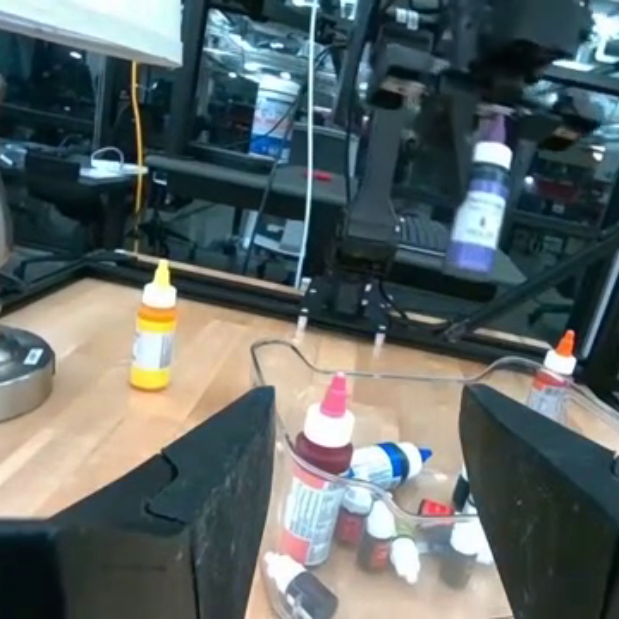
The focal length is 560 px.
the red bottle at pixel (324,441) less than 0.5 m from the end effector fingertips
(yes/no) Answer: yes
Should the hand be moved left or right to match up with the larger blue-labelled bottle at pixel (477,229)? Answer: right
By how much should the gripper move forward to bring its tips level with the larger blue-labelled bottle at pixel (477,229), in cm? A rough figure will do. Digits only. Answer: 31
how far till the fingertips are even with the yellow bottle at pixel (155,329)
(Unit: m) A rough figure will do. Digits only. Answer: 0.36
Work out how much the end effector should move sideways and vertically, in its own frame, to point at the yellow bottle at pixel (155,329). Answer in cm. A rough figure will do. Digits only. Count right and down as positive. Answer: (-16, 12)
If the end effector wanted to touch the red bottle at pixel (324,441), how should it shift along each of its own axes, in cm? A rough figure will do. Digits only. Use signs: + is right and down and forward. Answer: (-1, 11, 17)
